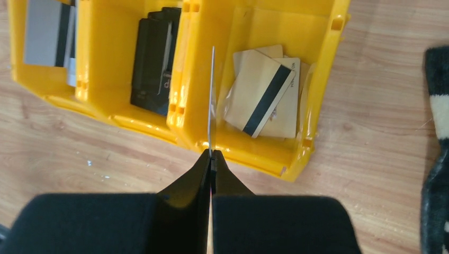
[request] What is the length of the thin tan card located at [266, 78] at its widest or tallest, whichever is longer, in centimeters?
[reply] 8.4
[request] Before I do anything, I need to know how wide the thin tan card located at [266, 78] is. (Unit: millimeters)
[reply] 54
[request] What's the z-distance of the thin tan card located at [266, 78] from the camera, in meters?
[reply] 0.246
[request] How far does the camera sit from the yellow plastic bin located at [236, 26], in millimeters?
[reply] 253
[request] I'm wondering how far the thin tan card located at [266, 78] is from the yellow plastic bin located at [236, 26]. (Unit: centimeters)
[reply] 6.8
